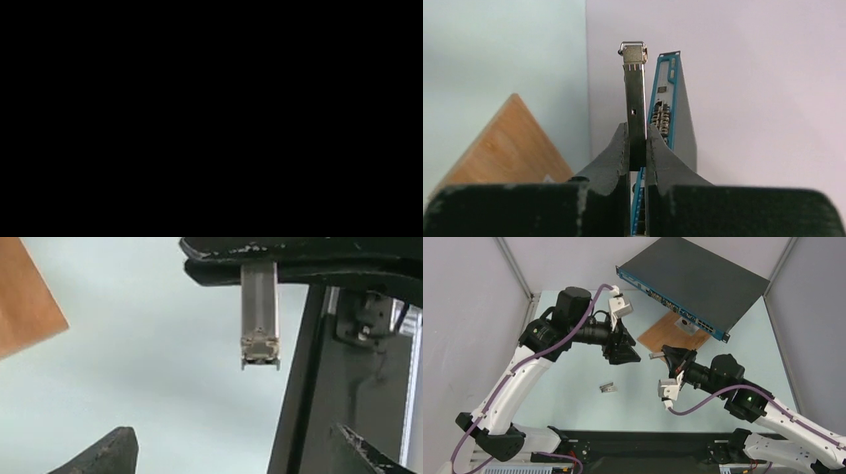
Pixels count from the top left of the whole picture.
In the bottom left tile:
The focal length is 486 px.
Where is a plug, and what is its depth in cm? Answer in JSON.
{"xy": [259, 310], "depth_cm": 18.3}
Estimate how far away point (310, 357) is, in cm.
56.8
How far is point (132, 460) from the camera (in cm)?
14.7
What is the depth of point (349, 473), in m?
0.12
